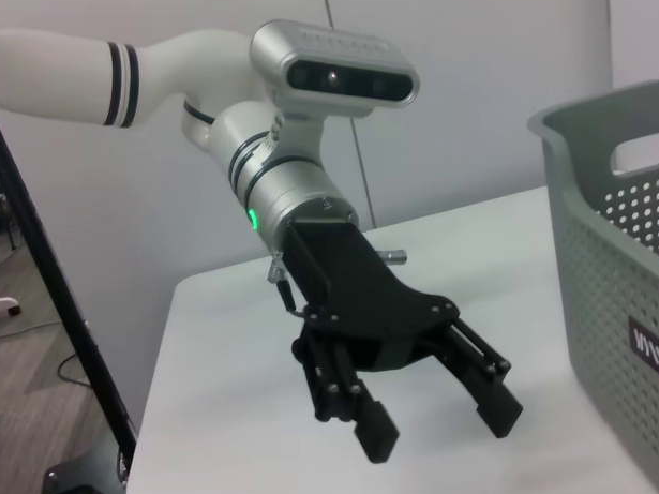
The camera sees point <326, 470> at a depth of 451 millimeters.
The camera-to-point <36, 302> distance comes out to 2807 millimeters.
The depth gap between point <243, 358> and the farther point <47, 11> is 106 millimeters.
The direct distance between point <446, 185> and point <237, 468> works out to 501 millimeters.
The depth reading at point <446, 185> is 854 millimeters.
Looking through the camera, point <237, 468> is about 475 millimeters away.
